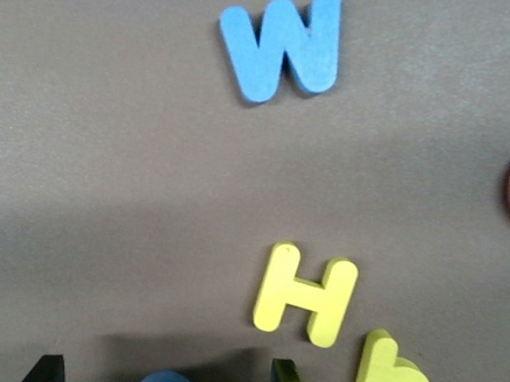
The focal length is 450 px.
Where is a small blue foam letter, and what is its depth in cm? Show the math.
Pixel: (310, 47)
Endpoints: (231, 57), (338, 39)
Span in the image = sqrt((338 - 231)^2 + (57 - 39)^2) = 109 px
Actual span: about 3.5 cm
Distance = focal length * actual span / span in the image = 450 * 3.5 / 109 = 14.4 cm
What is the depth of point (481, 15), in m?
0.15
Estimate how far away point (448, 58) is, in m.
0.15
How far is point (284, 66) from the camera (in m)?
0.15
